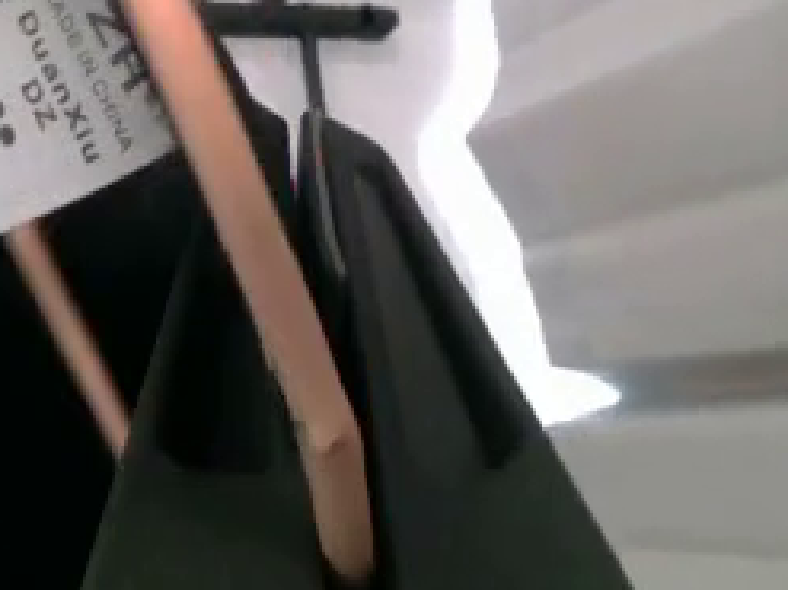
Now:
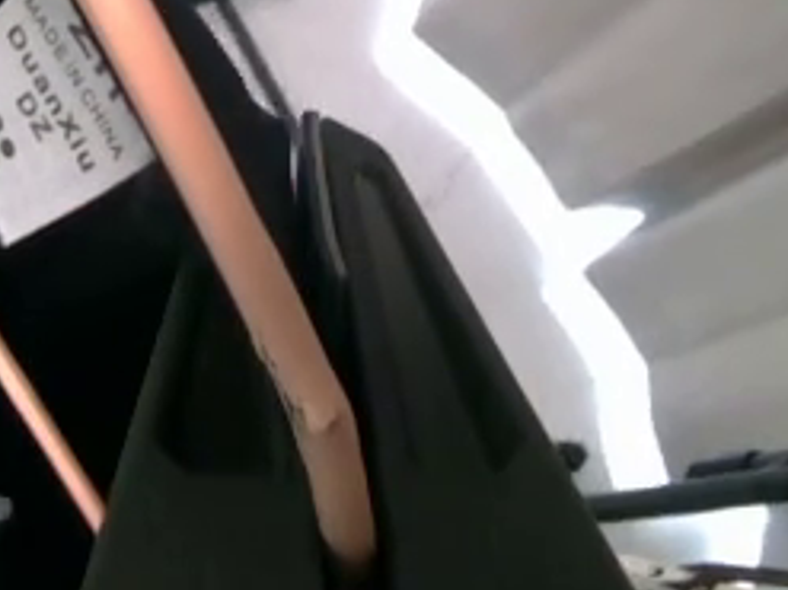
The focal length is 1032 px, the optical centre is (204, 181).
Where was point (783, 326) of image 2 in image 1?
[718, 559]
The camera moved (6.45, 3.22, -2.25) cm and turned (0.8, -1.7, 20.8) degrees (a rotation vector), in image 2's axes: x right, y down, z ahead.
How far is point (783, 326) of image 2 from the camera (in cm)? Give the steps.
In image 1: (718, 559)
Lens distortion: small
Without the rotation = (718, 559) rotated by (-0.8, 1.7, -20.8) degrees = (865, 364)
Disparity in x = 865 - 783 = 82 px
Pixels from centre = 865 - 204 = 661 px
Depth = (focal length * move right - pixels from centre * move ahead) / disparity = (1032 * 6.45 - 661 * (-2.25)) / 82 = (6656.4 - (-1487.25)) / 82 = 8143.65 / 82 = 99.3 cm
